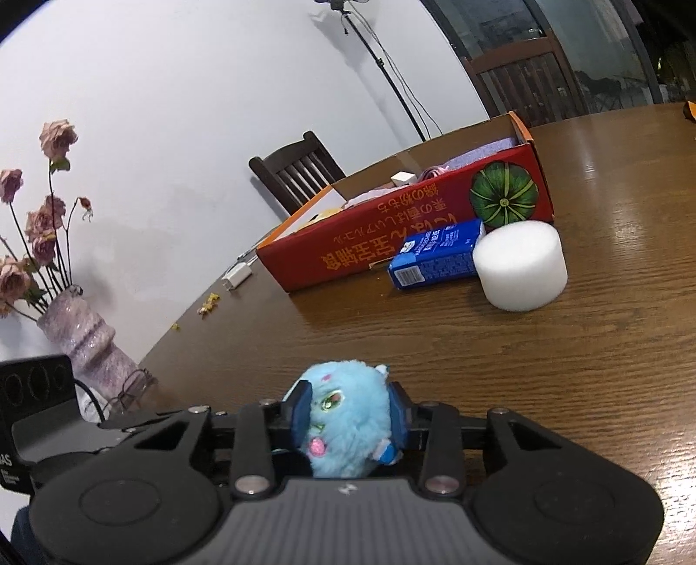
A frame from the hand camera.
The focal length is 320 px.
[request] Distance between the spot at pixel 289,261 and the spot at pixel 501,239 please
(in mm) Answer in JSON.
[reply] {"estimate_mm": 247}
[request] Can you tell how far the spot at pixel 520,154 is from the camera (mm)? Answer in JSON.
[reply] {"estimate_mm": 198}
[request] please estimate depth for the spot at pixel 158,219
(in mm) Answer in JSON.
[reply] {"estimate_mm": 719}
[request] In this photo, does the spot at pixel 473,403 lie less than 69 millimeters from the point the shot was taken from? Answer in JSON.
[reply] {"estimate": false}
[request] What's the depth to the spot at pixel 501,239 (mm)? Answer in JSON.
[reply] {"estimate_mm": 184}
